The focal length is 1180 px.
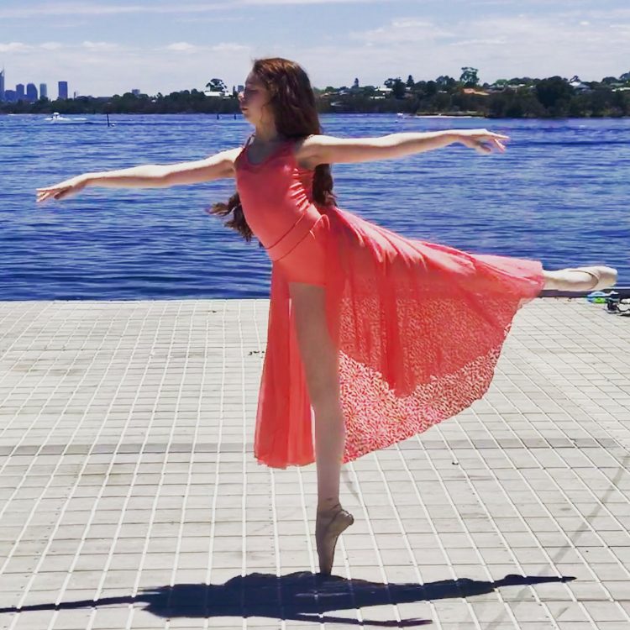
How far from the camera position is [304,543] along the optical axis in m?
4.55

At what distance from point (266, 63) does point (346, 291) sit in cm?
83

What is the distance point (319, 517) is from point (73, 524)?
45.2 inches

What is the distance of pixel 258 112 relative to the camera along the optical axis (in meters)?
4.08

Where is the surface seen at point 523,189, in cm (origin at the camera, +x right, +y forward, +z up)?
(635, 3597, 382)

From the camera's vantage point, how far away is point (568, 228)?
2650 centimetres

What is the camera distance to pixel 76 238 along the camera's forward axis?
22.3 meters

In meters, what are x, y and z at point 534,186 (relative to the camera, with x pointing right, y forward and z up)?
(6.85, 36.88, 4.02)

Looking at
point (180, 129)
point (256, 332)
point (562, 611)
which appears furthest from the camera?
point (180, 129)

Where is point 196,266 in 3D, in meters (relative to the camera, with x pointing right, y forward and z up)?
(-1.85, 18.52, 0.76)

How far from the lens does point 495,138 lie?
13.4ft

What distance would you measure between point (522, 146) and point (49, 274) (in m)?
46.1

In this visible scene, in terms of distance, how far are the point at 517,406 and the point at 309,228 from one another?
9.16 feet

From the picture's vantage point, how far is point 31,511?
16.0 ft

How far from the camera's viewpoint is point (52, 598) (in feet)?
13.2

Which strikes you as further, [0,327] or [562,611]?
[0,327]

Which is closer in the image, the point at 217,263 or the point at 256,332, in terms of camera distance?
the point at 256,332

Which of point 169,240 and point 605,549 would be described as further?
point 169,240

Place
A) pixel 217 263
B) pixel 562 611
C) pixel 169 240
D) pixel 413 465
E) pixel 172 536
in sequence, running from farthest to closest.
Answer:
pixel 169 240 → pixel 217 263 → pixel 413 465 → pixel 172 536 → pixel 562 611

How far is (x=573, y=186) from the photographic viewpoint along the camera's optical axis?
1480 inches

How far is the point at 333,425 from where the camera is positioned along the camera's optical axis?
418 cm

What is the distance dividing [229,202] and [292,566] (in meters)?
1.35

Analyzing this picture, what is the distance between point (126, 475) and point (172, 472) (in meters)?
0.21
